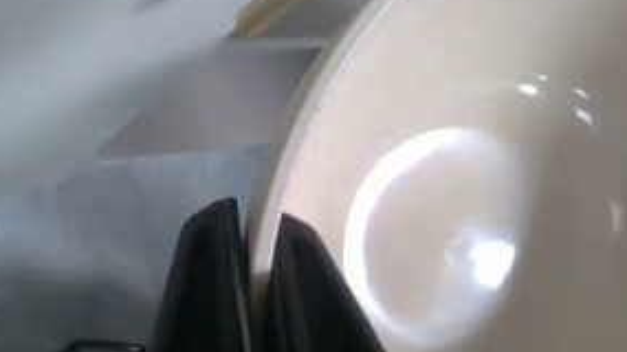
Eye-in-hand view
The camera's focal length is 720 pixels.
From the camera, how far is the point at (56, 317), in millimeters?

around 704 mm

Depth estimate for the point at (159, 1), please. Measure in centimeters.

around 30.3 cm

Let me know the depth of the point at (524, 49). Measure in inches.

around 7.1 in

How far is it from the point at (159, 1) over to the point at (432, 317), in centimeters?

around 18.3 cm

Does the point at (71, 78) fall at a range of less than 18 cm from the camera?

no

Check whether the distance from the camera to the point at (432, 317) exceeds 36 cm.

no

